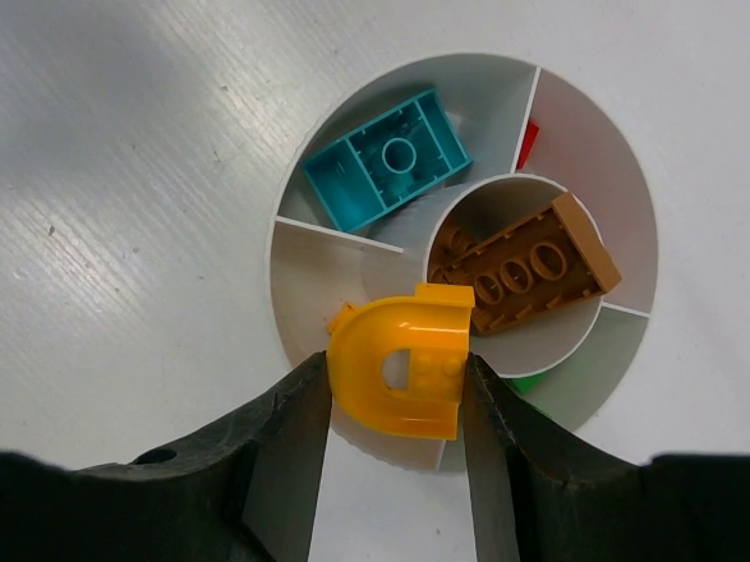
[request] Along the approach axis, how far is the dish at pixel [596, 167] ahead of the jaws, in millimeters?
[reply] Around 82 millimeters to go.
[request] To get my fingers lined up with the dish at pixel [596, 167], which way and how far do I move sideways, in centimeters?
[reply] For the dish at pixel [596, 167]: 7.4 centimeters right.
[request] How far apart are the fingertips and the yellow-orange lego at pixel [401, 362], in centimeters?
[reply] About 0.3 centimeters straight-line.
